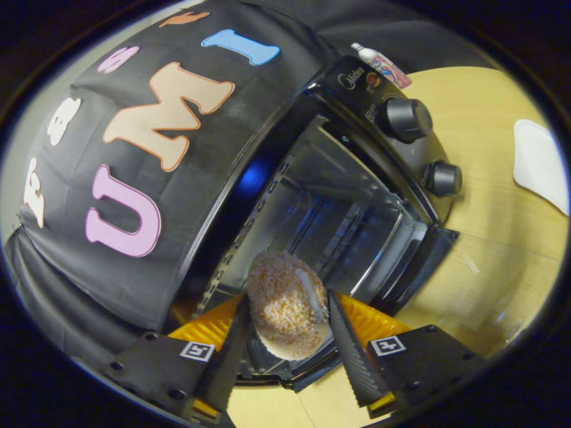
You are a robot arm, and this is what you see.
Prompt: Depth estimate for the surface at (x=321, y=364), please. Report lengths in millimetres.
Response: 140 millimetres

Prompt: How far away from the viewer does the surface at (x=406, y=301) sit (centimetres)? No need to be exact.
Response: 13 centimetres

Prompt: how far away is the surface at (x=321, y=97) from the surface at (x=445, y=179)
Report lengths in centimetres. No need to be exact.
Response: 11 centimetres

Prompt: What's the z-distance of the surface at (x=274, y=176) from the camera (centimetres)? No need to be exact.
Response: 9 centimetres

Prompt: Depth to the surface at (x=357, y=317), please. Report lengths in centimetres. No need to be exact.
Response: 9 centimetres

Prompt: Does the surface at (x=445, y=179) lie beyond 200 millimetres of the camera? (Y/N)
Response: N

